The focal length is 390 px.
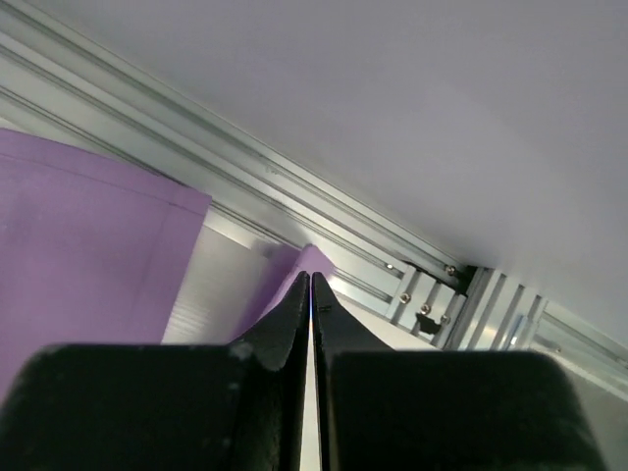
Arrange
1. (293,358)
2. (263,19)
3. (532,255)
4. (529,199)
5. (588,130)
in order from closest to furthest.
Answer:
1. (293,358)
2. (588,130)
3. (263,19)
4. (529,199)
5. (532,255)

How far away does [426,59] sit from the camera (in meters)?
0.168

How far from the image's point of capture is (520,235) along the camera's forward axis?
0.312 metres

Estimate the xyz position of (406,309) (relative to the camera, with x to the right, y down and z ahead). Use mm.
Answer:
(102, 83, 430)

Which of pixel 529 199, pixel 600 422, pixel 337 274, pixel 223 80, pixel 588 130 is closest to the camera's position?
pixel 588 130

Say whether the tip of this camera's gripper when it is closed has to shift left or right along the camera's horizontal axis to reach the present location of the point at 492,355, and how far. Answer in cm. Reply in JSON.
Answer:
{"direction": "right", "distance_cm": 1.9}

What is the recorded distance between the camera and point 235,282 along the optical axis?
35.8cm

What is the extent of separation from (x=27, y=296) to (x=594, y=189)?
40.3cm

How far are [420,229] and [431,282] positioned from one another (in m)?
0.064

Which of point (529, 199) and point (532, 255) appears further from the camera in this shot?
point (532, 255)

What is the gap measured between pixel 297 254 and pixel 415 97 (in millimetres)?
220

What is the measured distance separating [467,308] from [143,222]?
359 millimetres

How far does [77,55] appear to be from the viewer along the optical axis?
32.9 centimetres

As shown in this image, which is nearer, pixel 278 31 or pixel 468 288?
pixel 278 31

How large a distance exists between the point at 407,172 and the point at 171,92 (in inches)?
9.05

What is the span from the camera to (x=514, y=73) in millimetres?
152

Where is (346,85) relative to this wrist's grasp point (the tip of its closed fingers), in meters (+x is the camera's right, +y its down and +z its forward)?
(0.021, -0.103, 0.070)

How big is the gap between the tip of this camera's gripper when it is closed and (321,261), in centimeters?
23.4

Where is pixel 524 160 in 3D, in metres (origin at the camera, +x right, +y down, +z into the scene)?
(0.114, -0.041, 0.207)

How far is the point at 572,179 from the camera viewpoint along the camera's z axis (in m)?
0.203

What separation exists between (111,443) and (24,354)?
364mm

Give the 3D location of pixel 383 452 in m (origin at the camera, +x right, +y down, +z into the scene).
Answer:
(0.005, 0.017, 0.029)

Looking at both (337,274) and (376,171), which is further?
(337,274)

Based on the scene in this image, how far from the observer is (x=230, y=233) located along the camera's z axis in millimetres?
359

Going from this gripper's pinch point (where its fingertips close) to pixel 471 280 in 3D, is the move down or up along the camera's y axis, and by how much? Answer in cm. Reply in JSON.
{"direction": "down", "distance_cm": 3.8}

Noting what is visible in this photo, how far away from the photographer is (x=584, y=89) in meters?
0.144

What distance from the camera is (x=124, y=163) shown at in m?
0.339
